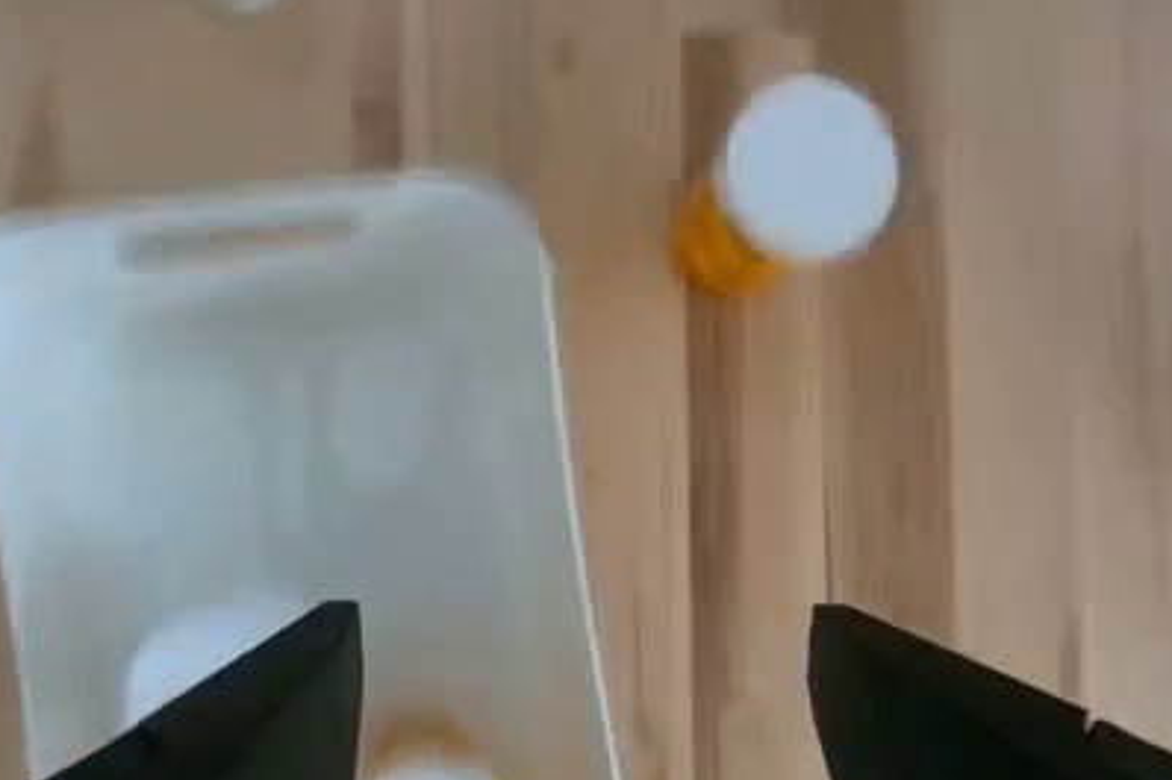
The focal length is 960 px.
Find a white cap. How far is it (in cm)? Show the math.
Position in the image: (808, 160)
Opposite edges: (781, 257), (839, 84)
Apparent size = sqrt((839 - 781)^2 + (257 - 84)^2) = 182 px
Real size ≈ 4.6 cm
Distance = focal length * real size / apparent size = 960 * 4.6 / 182 = 24.3 cm
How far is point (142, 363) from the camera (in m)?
0.275
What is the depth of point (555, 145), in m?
0.295
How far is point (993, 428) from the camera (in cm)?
30.5
